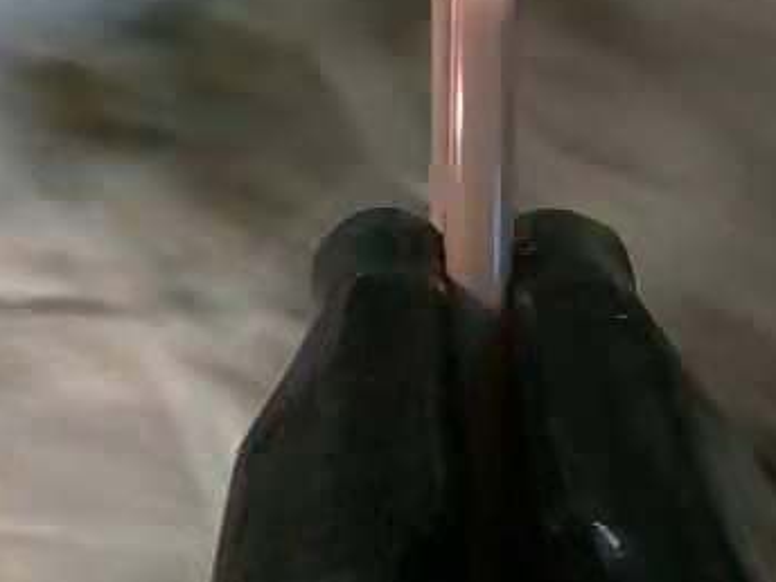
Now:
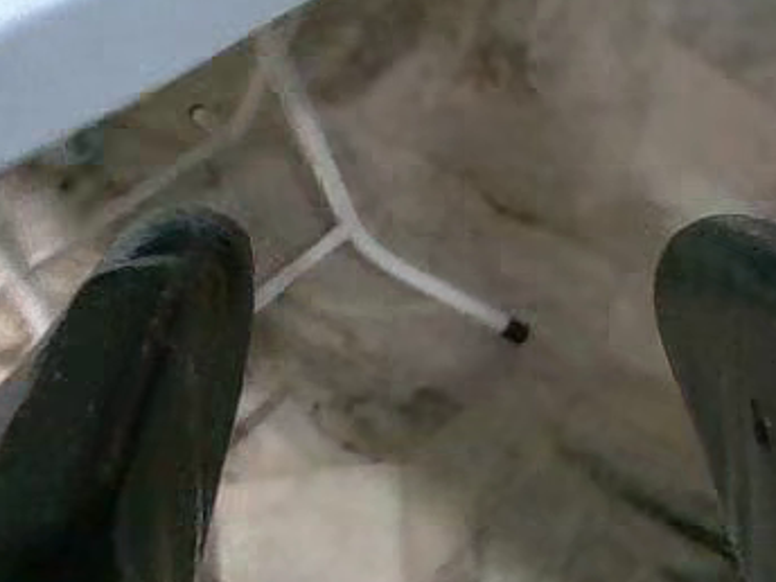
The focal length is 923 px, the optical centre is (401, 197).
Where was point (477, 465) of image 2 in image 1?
hidden
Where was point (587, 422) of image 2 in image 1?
hidden
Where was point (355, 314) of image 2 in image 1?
hidden
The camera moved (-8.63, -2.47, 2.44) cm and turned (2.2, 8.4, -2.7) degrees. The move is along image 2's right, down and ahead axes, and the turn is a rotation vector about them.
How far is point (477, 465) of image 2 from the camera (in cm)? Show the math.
In image 1: hidden, so can't triangulate
Depth ≈ 95.4 cm
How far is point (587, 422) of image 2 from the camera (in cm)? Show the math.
In image 1: hidden, so can't triangulate
Depth ≈ 99.5 cm
